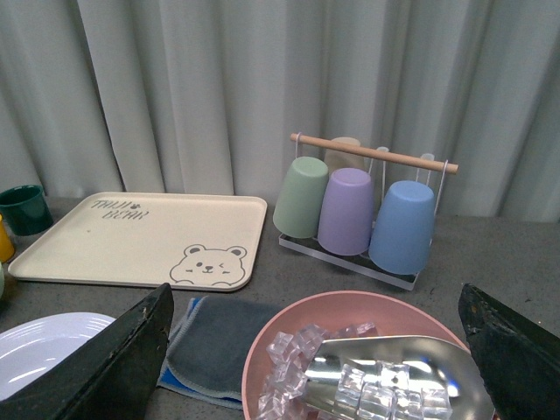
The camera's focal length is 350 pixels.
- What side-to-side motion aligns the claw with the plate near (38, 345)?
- left by 289 millimetres
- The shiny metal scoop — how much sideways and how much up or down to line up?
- right by 123 millimetres / down by 179 millimetres
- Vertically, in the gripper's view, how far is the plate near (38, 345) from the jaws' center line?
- down by 261 millimetres
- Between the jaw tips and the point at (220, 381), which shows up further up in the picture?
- the jaw tips
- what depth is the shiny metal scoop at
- 283 millimetres
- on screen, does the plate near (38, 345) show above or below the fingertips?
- below
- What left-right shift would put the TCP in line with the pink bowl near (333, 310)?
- right by 47 millimetres
